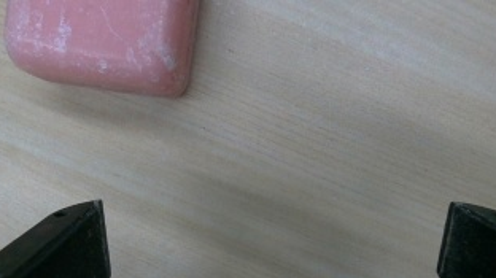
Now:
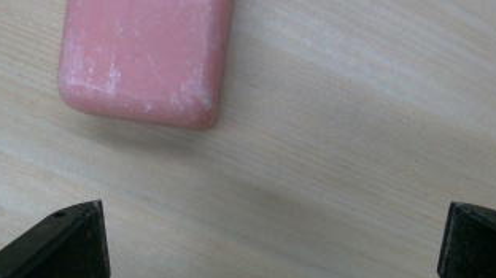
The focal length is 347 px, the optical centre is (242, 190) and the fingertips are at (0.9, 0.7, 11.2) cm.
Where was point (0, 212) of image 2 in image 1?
out of view
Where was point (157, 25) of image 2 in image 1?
out of view
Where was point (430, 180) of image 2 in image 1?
[429, 155]
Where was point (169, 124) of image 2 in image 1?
[132, 89]
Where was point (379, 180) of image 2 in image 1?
[371, 154]
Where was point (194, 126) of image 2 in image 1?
[158, 89]
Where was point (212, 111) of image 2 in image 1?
[176, 73]
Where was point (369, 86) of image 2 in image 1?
[360, 49]
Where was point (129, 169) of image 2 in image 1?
[96, 142]
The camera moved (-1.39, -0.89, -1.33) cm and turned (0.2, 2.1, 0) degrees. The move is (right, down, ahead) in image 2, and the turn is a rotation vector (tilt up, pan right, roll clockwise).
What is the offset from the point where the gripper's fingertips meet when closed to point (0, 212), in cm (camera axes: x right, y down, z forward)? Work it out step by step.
In image 1: out of view, so can't triangulate
Estimated depth ≈ 14.3 cm
Right of the camera = (x - centre x) * depth / focal length = (0 - 242) * 14.3 / 347 = -10.0 cm
Down from the camera = (y - centre y) * depth / focal length = (212 - 190) * 14.3 / 347 = 0.9 cm
From the fingertips = (right, down, depth) - fingertips = (-10.0, 0.9, 14.3) - (0.9, 0.7, 11.2) = (-10.9, 0.2, 3.1) cm
Between the fingers? no
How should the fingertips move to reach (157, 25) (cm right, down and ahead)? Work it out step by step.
In image 1: out of view, so can't triangulate
Estimated depth ≈ 11.0 cm
Right of the camera = (x - centre x) * depth / focal length = (157 - 242) * 11.0 / 347 = -2.7 cm
Down from the camera = (y - centre y) * depth / focal length = (25 - 190) * 11.0 / 347 = -5.2 cm
From the fingertips = (right, down, depth) - fingertips = (-2.7, -5.2, 11.0) - (0.9, 0.7, 11.2) = (-3.6, -5.9, -0.2) cm
Between the fingers? no
